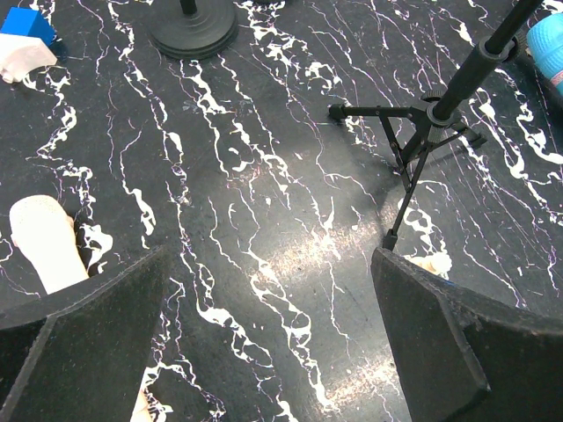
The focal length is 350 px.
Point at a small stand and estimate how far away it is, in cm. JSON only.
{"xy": [198, 32], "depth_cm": 39.9}
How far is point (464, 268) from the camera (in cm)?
33.1
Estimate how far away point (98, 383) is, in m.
0.09
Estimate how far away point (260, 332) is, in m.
0.31
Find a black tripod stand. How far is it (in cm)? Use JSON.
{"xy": [435, 114], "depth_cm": 26.9}
